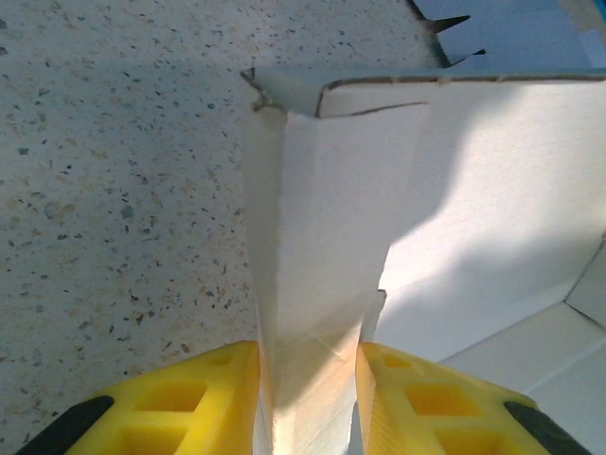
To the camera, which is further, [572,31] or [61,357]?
[572,31]

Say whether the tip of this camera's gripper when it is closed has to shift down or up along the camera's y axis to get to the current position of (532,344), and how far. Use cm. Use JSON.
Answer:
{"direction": "down", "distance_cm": 3.1}

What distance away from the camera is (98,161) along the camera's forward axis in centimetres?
13.7

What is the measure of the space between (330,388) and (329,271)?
0.126 ft

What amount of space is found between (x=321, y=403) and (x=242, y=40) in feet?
0.568

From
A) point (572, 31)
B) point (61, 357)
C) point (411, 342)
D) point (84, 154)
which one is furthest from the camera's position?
point (572, 31)

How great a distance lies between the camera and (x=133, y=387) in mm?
67

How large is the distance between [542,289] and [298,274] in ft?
0.616

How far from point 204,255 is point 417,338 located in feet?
0.314

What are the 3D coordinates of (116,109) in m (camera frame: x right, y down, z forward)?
(-0.075, -0.047, 0.147)

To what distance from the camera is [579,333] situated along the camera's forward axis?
21.6 centimetres

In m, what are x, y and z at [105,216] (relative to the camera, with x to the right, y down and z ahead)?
(-0.071, -0.004, 0.133)

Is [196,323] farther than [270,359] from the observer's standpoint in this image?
Yes

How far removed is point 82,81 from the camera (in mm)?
144

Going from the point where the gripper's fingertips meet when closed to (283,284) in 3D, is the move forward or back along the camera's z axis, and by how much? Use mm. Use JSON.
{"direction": "back", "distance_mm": 25}

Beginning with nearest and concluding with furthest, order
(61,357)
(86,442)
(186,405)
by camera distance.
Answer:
(86,442) → (186,405) → (61,357)

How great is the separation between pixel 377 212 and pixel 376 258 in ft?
0.037

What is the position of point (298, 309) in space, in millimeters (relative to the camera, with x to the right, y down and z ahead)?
(-1, 16, 73)

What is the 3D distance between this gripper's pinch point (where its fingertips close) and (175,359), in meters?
0.059

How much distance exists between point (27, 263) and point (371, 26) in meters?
0.236

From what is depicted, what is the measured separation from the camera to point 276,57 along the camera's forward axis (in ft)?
0.641

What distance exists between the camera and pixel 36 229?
0.121 m

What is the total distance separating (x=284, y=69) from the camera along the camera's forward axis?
7.71 inches

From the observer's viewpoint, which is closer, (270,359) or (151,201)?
(270,359)

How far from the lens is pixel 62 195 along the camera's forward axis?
0.420ft

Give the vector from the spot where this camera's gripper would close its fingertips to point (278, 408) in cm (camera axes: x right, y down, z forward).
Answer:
(-0.7, 0.9, -0.6)

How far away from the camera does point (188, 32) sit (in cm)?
17.4
